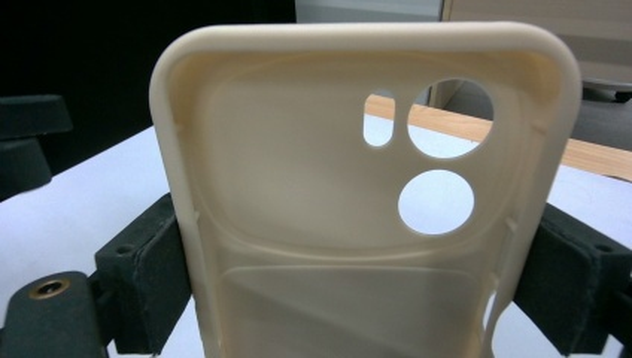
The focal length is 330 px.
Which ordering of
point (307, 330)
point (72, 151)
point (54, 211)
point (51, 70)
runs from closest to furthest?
point (307, 330) < point (54, 211) < point (51, 70) < point (72, 151)

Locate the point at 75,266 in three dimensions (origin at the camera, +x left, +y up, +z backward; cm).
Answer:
(21.3, -7.8, -28.5)

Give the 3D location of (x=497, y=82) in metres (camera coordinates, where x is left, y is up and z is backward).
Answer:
(-0.036, 0.019, -0.065)

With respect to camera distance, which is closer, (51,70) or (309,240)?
(309,240)

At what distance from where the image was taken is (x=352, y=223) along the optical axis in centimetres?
7.6

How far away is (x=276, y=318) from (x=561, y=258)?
0.069 metres

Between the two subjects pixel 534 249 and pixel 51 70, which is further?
pixel 51 70

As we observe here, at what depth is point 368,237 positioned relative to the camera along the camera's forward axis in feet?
0.254

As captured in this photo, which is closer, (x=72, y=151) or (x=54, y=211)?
(x=54, y=211)

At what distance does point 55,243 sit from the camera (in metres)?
0.308

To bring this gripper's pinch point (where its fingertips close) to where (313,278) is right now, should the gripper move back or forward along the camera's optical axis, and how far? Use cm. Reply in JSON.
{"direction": "back", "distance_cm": 2.9}

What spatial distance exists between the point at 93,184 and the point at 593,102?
2044mm

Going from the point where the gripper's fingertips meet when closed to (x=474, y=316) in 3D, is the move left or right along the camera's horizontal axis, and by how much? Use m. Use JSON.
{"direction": "right", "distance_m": 0.032}

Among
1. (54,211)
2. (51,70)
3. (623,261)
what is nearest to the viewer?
(623,261)

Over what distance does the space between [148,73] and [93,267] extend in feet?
3.867

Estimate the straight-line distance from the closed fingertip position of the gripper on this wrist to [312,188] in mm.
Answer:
40

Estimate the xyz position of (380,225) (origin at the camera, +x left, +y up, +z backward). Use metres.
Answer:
(-0.015, -0.011, -0.076)

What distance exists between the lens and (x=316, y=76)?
0.064 meters

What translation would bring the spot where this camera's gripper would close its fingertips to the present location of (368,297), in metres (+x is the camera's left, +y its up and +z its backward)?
(-0.005, -0.024, 0.029)

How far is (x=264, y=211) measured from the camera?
0.252 ft

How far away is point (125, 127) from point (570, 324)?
4.763 feet

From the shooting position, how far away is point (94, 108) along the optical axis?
1.136 meters

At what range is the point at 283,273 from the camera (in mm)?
83

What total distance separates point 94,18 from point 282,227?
4.331 ft

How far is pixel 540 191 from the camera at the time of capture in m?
0.067

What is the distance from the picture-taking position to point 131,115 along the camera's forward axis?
1.263 metres

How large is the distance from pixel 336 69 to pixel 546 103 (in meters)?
0.041
